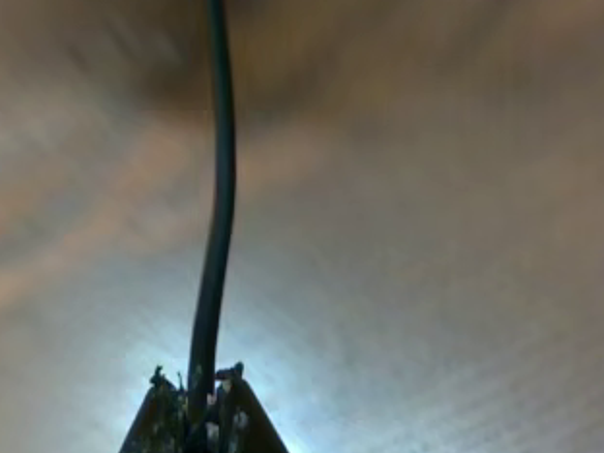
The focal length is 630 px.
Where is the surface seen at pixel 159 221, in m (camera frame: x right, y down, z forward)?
(-0.038, -0.001, 0.165)

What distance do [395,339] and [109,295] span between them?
78 mm

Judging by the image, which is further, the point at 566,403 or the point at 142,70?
the point at 566,403

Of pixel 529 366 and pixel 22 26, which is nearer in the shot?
pixel 22 26

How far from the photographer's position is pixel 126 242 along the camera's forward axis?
0.165m

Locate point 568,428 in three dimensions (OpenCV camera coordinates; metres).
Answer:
(0.069, 0.054, 0.184)

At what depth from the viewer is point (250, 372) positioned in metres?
0.175

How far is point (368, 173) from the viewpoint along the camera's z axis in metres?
0.167

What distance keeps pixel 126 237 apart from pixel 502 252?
0.320 ft

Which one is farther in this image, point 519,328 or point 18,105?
point 519,328

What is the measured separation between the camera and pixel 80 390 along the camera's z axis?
0.565 feet

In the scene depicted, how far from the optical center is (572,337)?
179mm

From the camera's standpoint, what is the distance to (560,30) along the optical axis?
16.4 cm

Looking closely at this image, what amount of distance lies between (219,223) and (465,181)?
63 mm

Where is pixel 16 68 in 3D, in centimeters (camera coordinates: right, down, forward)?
(-7.5, -4.2, 15.4)

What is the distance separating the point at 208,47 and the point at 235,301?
0.221ft

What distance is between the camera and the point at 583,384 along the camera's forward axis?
18.2 cm

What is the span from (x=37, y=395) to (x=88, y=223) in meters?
0.054

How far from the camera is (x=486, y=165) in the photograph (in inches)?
6.64

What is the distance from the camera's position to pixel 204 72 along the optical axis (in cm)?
15.8

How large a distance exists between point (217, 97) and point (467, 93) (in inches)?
2.44
